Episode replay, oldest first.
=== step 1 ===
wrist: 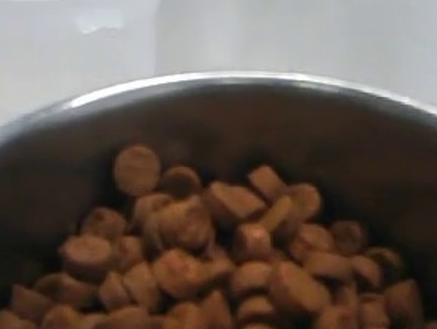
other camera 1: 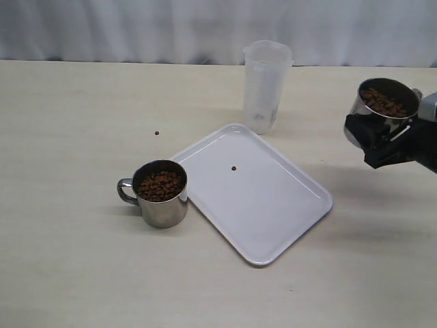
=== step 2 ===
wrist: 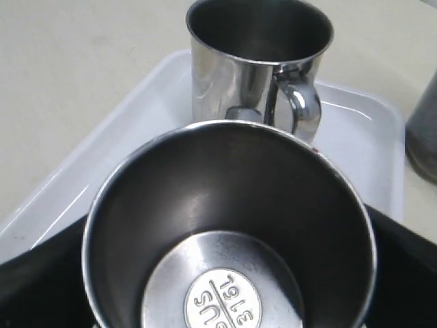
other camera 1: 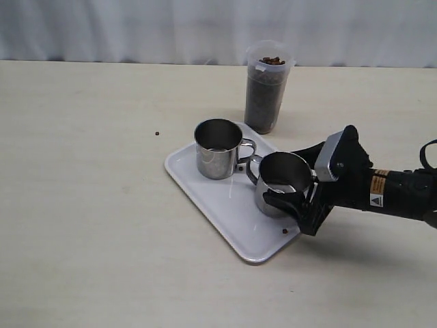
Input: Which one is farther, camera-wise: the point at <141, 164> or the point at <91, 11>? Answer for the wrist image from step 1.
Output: point at <91, 11>
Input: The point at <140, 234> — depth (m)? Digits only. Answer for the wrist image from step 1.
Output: 0.110
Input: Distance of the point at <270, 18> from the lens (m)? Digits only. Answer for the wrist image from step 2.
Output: 0.220
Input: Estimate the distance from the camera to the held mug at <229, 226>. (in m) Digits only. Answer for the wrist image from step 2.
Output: 0.121
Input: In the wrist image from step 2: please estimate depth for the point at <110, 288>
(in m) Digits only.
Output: 0.074
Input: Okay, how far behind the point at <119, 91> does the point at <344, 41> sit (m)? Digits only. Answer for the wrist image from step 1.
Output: 0.356
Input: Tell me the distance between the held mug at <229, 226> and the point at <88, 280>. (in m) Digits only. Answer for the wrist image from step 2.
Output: 0.060
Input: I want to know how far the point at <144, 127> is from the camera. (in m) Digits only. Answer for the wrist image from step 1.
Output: 0.114
